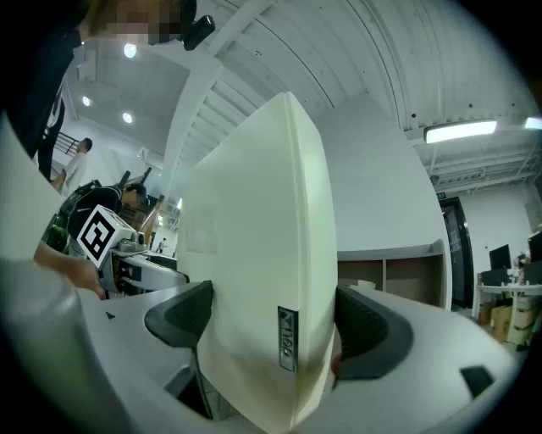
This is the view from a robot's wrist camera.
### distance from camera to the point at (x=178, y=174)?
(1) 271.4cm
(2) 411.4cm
(1) 271.4cm

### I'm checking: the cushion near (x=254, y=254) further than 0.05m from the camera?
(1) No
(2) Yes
(2) Yes

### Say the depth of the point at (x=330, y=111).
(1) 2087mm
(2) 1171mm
(2) 1171mm

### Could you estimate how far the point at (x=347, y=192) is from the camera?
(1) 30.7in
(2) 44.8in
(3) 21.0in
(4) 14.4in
(1) 30.7in

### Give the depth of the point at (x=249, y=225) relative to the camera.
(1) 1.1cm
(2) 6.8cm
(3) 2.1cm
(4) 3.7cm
(2) 6.8cm

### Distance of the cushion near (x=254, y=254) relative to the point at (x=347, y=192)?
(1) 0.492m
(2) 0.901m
(2) 0.901m

